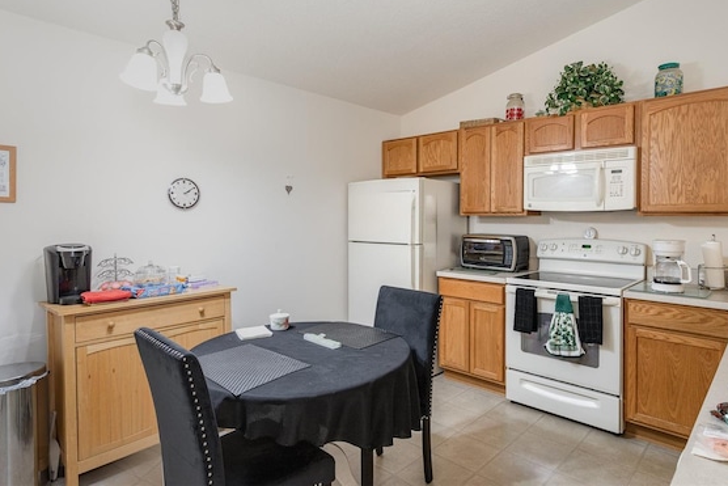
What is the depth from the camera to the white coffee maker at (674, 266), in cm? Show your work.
Edge pixels: (671, 239), (671, 293)
Actual size across the view ≈ 32.9 cm
Apparent size = 293 - 239 = 54 px
Focal length ≈ 430 px
Depth = focal length × actual size / apparent size = 430 × 32.9 / 54 = 262.0 cm
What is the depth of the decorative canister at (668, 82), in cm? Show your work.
Edge pixels: (668, 62), (668, 96)
Actual size across the view ≈ 21.4 cm
Apparent size = 96 - 62 = 34 px
Depth = focal length × actual size / apparent size = 430 × 21.4 / 34 = 270.6 cm
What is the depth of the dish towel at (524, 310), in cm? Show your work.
Edge pixels: (528, 288), (525, 333)
Actual size across the view ≈ 31.1 cm
Apparent size = √((528 - 525)² + (333 - 288)²) = 45 px
Depth = focal length × actual size / apparent size = 430 × 31.1 / 45 = 297.2 cm
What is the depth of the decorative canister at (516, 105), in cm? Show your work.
Edge pixels: (514, 92), (514, 120)
Actual size across the view ≈ 22.5 cm
Apparent size = 120 - 92 = 28 px
Depth = focal length × actual size / apparent size = 430 × 22.5 / 28 = 345.5 cm
